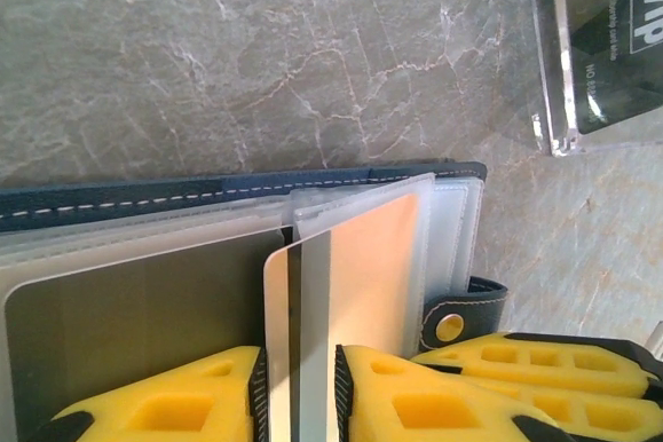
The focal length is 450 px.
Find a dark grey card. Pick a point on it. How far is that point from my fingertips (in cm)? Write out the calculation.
Where the fingertips would meet: pixel (300, 365), depth ≈ 9.4 cm
Dark grey card: pixel (97, 330), depth ≈ 6.7 cm
Ahead = object depth - fingertip depth = 6.7 - 9.4 = -2.7 cm
Right of the fingertips ≈ -3.1 cm
Down from the fingertips ≈ -1.5 cm
Total distance = √(ahead² + right² + down²) = √((-2.7)² + (-3.1)² + (-1.5)²) = 4.4 cm
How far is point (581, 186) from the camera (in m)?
0.237
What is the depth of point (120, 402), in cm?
6.6
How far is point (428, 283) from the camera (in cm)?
13.6
